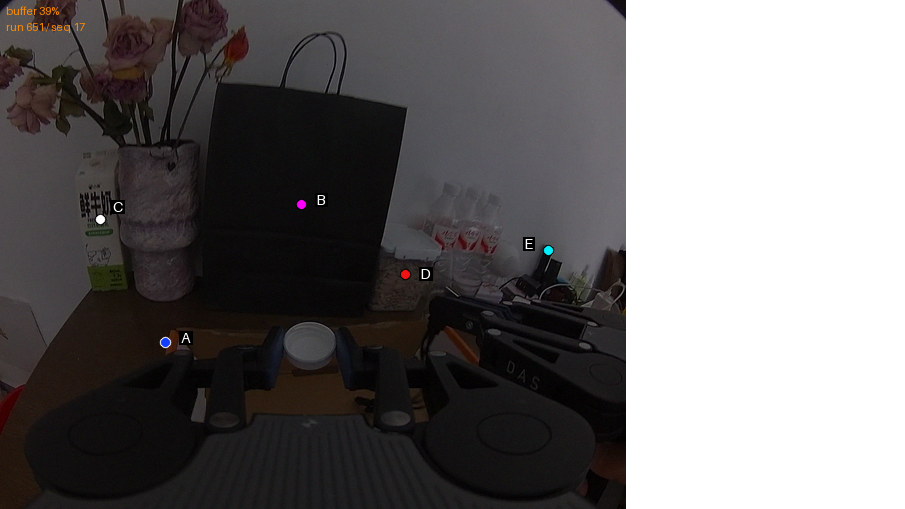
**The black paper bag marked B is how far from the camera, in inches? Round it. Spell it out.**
Sixteen inches

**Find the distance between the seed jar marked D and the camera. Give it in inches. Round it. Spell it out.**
Eighteen inches

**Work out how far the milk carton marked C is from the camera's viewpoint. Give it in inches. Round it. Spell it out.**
Fifteen inches

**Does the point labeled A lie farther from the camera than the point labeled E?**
No

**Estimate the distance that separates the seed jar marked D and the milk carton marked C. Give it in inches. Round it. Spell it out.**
Twenty inches

